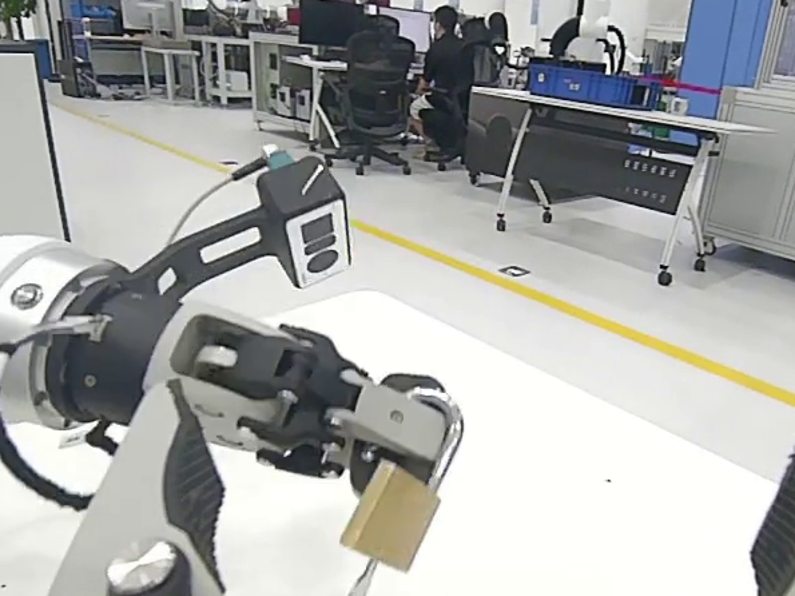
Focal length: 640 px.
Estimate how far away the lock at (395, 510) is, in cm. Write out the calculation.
Real size ≈ 3.6 cm
Endpoints: (371, 560), (413, 476)
Apparent size = √((413 - 371)² + (560 - 476)²) = 94 px
Depth = focal length × real size / apparent size = 640 × 3.6 / 94 = 24.5 cm
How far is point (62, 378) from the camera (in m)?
0.26
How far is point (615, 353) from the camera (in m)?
2.41
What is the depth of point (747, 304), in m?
2.94
